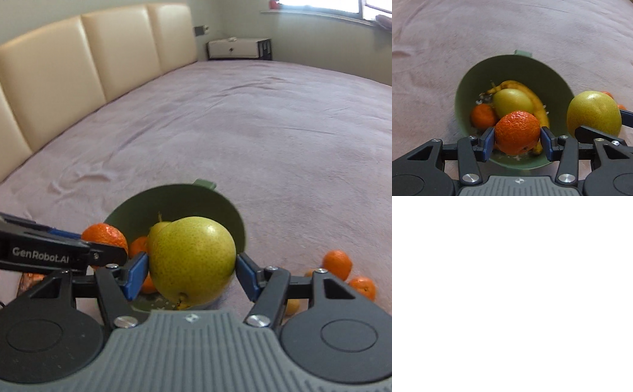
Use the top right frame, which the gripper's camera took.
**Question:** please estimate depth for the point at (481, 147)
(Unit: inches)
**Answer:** That's 4.2 inches.

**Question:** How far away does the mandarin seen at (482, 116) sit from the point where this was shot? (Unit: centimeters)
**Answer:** Close to 26.3 centimeters.

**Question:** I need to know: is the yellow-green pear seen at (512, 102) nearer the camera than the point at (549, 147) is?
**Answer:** no

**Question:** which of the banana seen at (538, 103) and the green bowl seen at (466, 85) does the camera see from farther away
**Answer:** The banana is the more distant one.

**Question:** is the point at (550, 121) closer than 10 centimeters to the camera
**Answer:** no

